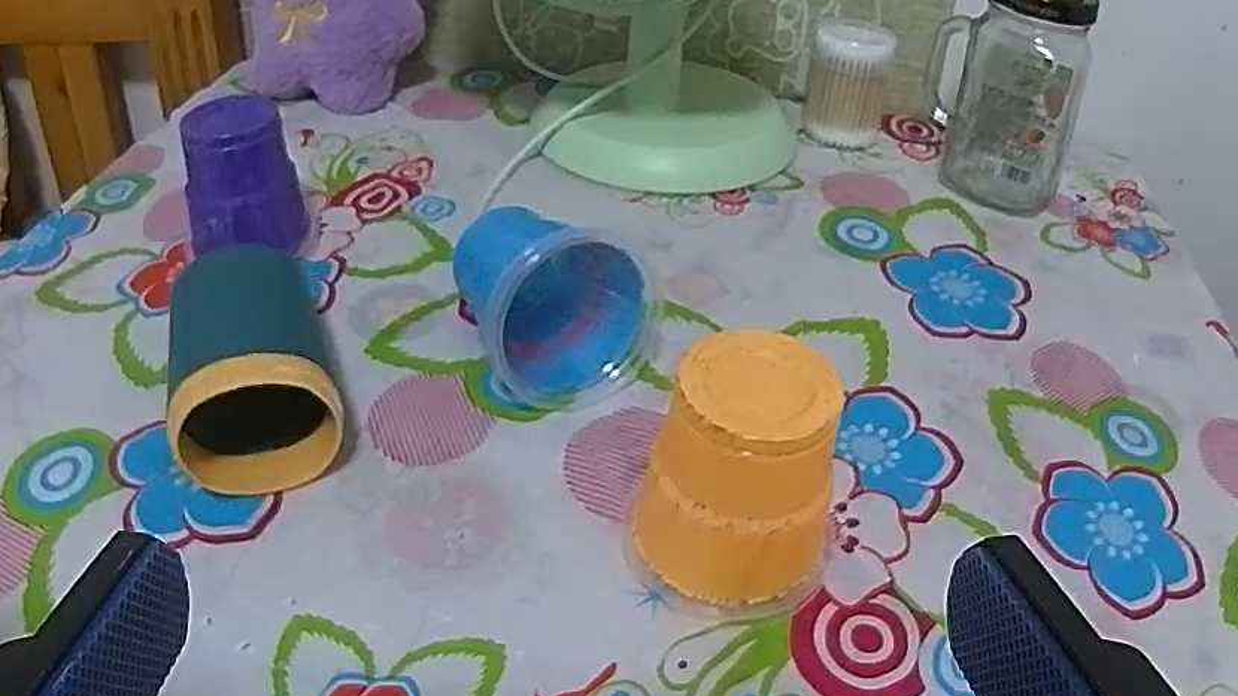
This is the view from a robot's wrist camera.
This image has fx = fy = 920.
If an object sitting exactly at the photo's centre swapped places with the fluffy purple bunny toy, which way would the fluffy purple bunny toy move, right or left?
Right
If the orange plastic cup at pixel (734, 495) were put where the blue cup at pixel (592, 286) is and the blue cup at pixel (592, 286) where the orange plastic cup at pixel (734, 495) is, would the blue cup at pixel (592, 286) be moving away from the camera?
No
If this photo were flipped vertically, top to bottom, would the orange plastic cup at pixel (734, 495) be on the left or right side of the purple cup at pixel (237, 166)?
Right
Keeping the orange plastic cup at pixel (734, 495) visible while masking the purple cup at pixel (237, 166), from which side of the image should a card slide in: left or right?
Left
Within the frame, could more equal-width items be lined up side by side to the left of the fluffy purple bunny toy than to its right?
No
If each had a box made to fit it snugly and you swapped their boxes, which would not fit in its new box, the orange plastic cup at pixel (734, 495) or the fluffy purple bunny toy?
The fluffy purple bunny toy
